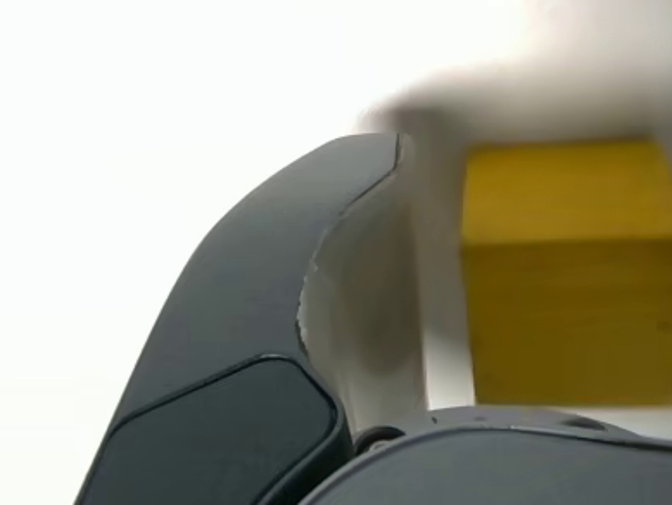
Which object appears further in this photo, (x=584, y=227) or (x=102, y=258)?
(x=102, y=258)

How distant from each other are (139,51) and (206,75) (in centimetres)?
1.6

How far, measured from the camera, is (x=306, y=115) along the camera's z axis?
0.151 metres

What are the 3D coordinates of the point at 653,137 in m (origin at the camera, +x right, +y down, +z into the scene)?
(0.067, -0.024, 0.134)

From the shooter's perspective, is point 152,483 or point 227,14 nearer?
point 152,483

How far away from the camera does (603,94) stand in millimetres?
132

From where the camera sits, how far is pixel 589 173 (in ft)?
0.420

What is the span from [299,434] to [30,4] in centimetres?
12.6

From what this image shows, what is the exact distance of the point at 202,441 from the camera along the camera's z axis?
7.0 cm

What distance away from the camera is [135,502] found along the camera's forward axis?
67 millimetres

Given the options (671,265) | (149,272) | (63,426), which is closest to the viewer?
(671,265)

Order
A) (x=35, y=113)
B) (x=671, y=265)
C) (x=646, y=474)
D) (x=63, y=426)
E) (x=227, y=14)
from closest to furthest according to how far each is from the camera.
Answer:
1. (x=646, y=474)
2. (x=671, y=265)
3. (x=227, y=14)
4. (x=35, y=113)
5. (x=63, y=426)

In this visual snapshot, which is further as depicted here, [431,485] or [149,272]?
[149,272]

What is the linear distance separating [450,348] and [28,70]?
124 millimetres

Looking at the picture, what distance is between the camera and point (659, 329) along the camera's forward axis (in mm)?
117

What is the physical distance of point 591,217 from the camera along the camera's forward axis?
116mm

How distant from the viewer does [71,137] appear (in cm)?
16.9

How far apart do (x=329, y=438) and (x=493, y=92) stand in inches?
3.65

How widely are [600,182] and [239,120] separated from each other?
0.081 metres

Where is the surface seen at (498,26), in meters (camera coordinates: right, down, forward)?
(0.032, -0.045, 0.129)

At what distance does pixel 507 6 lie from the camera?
0.126m

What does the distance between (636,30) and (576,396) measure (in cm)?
7.2

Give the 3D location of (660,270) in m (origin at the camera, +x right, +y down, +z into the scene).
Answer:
(0.056, 0.003, 0.111)
